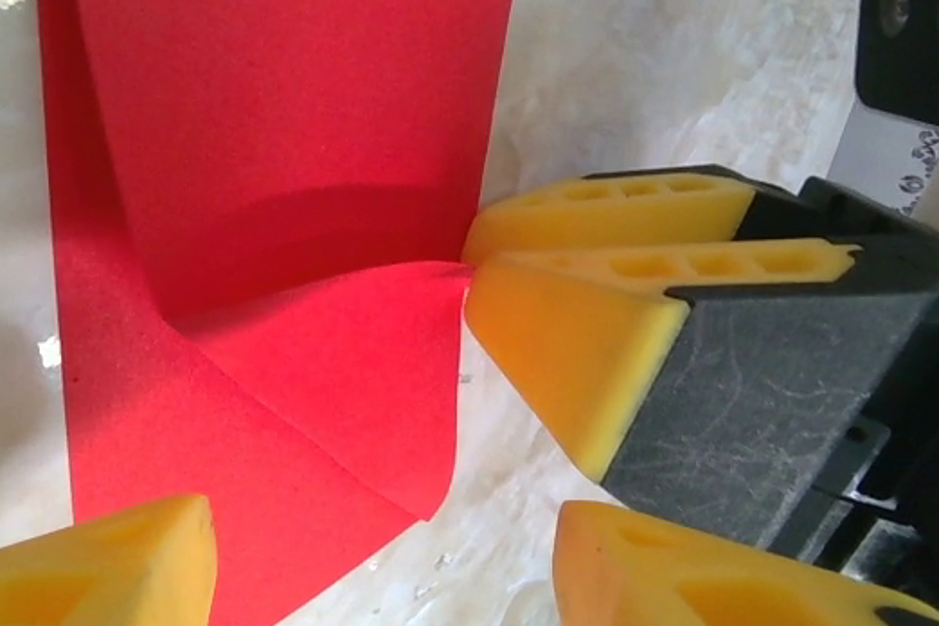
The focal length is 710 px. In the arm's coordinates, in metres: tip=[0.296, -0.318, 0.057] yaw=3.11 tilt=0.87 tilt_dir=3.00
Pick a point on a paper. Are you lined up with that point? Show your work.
Paper: pixel (283, 71)
Where the gripper would land, going straight down: (194, 396)
Error right in the picture ~ 0.024 m
Error up in the picture ~ 0.049 m
Picture right, in the arm's axes = (cos(yaw), sin(yaw)) = (cos(3.11), sin(3.11)) = (-1.000, 0.032)
Picture up, in the arm's axes = (-sin(yaw), cos(yaw)) = (-0.032, -1.000)
Move = error right * picture right + error up * picture up = 0.024 * (-1.000, 0.032) + 0.049 * (-0.032, -1.000) = (-0.026, -0.048) m
New position = tip + move = (0.296, -0.318) + (-0.026, -0.048) = (0.270, -0.366) m
Length of the move = sqrt((-0.026)**2 + (-0.048)**2) = 0.055 m
Lined up (within 0.02 m)? 0.055 >= 0.02, so no
